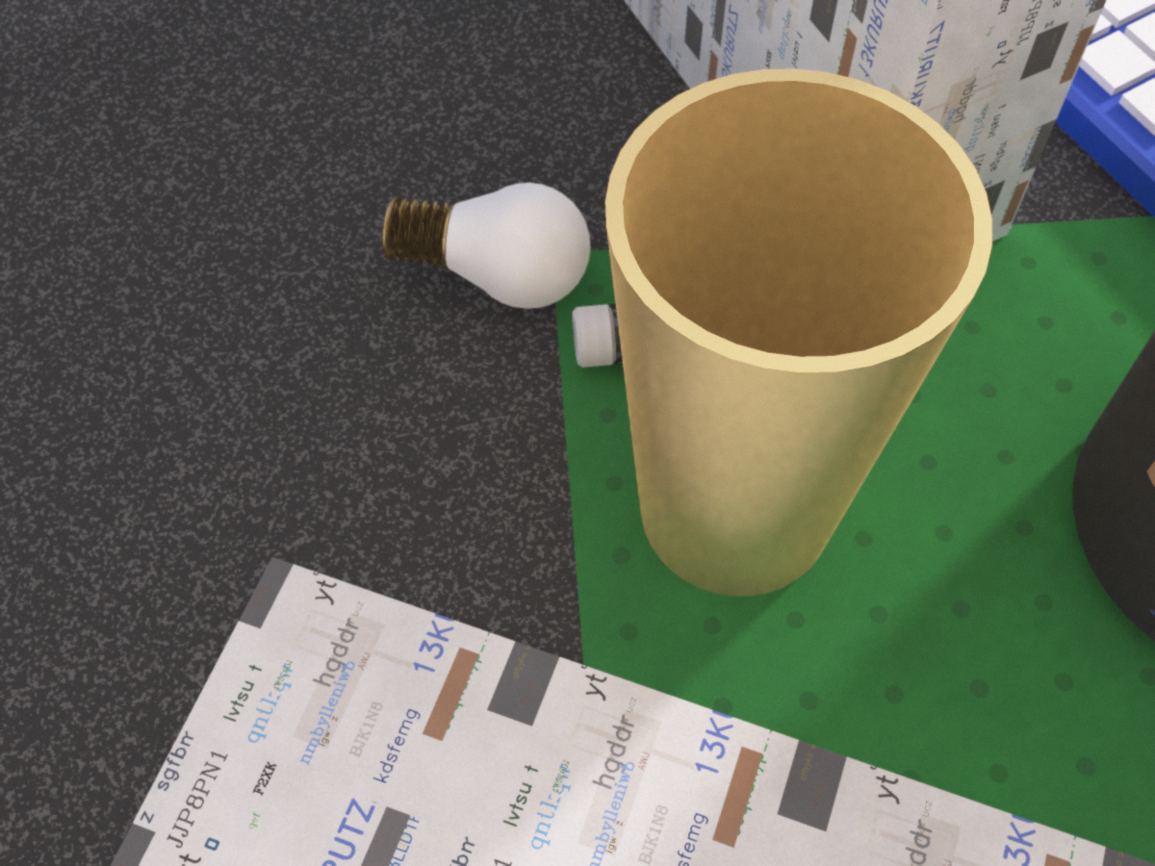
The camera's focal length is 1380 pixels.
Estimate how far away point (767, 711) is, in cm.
31.1
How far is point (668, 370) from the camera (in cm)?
24.0
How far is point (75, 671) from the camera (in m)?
0.317
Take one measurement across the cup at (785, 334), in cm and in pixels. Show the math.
True span ~ 6.4 cm
Endpoints: (606, 228), (907, 406)
Apparent span = sqrt((907 - 606)**2 + (406 - 228)**2) = 350 px
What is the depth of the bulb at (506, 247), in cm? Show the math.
True span ~ 5.2 cm
Endpoints: (393, 259), (589, 239)
Apparent span = sqrt((589 - 393)**2 + (259 - 239)**2) = 197 px
Depth = focal length * true span / apparent span = 1380 * 5.2 / 197 = 36.4 cm
